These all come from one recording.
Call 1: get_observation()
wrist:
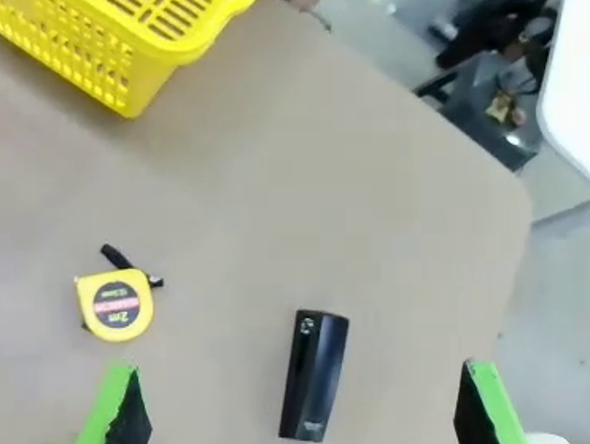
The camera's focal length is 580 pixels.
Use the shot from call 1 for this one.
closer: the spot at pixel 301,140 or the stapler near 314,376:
stapler near 314,376
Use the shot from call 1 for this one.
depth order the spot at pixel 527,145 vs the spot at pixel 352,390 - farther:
spot at pixel 527,145
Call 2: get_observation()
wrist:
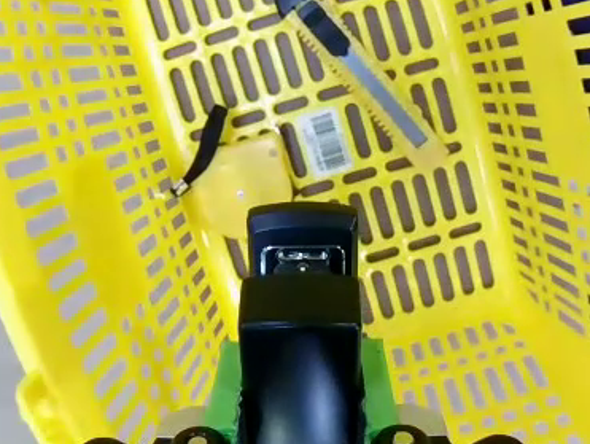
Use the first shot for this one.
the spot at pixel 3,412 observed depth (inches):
16.2
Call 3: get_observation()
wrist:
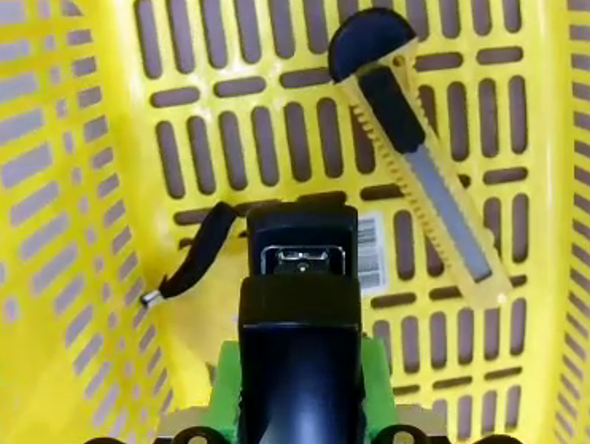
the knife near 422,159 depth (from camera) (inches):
9.1
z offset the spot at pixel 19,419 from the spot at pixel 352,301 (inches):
1.2
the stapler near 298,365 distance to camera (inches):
4.6
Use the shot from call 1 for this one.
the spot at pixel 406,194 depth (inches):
24.5
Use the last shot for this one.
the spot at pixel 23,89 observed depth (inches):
6.5
